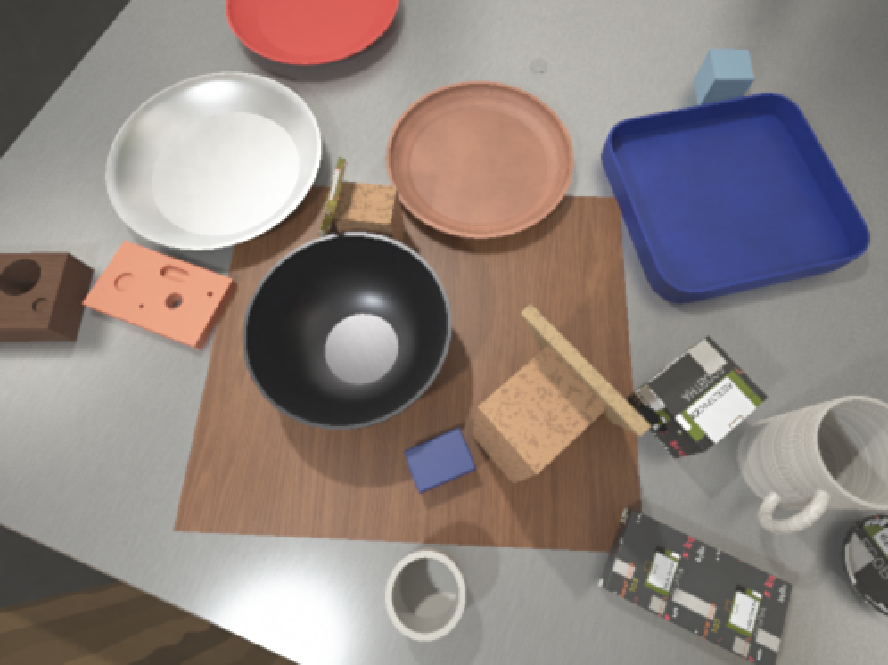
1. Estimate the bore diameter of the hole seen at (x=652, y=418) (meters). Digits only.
0.03
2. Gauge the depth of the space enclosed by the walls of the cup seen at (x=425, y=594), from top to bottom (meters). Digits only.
0.05
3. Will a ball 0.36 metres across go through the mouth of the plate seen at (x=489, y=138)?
No.
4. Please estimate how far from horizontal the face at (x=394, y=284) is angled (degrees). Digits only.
52
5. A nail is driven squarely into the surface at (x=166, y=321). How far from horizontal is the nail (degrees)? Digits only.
89
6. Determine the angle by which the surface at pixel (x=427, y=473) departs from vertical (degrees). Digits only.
90
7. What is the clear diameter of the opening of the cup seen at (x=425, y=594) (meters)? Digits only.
0.05
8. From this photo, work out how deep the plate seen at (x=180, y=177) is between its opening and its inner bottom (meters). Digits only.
0.03
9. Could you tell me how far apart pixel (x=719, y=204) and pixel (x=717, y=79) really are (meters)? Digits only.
0.14
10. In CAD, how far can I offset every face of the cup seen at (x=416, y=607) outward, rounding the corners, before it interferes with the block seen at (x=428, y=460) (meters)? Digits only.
0.04
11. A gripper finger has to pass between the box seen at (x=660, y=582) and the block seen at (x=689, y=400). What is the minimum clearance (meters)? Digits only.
0.06
